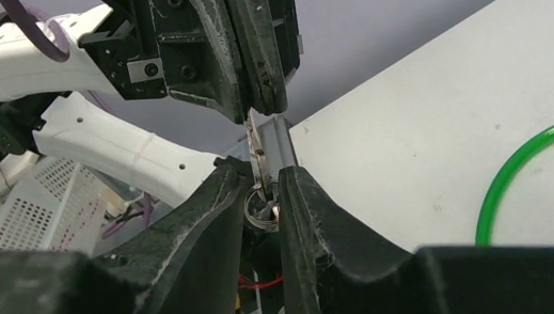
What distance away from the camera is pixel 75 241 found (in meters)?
0.807

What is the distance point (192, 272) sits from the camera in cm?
7.9

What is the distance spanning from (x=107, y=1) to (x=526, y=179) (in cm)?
41.8

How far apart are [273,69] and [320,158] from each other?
0.544 meters

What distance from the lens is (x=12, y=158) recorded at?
4.134ft

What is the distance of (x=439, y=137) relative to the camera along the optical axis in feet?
1.866

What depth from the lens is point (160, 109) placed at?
0.776 metres

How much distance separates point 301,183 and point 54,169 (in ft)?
3.435

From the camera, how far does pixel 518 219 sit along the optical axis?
17.50 inches

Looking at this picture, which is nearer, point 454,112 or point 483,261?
point 483,261

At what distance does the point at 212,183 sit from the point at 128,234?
0.746 metres

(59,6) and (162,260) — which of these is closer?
(162,260)

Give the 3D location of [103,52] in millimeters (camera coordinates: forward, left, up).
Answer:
(325, 125, 75)

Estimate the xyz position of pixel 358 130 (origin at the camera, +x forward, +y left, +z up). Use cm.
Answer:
(66.4, -11.6, 3.8)

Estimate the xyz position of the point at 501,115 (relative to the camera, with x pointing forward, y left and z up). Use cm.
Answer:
(53.5, -25.9, 4.8)

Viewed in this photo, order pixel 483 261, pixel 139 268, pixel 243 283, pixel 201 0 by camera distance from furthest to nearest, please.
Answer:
pixel 243 283 → pixel 201 0 → pixel 139 268 → pixel 483 261

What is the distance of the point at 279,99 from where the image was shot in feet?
0.440

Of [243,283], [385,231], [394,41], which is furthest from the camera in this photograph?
[394,41]

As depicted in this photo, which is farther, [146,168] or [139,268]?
[146,168]

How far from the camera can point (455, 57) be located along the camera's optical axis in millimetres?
645

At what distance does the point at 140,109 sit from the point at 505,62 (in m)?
0.555

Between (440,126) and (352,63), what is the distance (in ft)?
0.758

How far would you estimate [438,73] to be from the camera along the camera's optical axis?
647 millimetres
